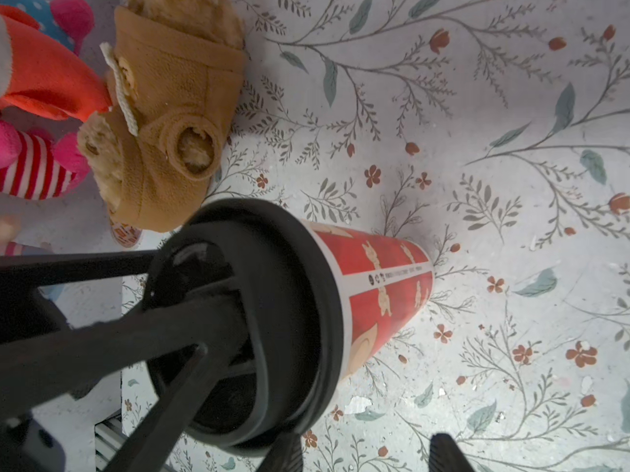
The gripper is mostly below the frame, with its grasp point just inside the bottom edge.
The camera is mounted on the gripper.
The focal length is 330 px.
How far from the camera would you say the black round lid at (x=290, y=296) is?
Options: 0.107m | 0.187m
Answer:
0.107m
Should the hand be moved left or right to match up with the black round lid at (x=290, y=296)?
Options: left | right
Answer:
left
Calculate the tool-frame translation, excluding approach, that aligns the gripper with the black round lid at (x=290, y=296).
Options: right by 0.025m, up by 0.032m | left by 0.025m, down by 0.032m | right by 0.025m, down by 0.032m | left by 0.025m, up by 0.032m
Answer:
left by 0.025m, up by 0.032m
